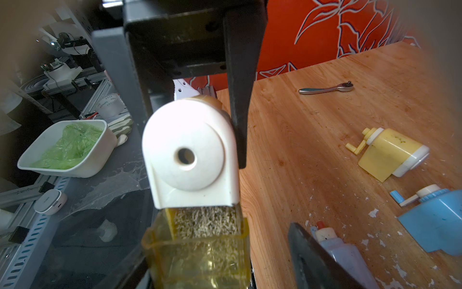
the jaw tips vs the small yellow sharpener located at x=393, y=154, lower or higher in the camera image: Lower.
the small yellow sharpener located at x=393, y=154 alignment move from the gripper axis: 28 centimeters to the right; 6 centimeters down.
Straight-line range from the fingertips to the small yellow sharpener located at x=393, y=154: 34 centimeters.
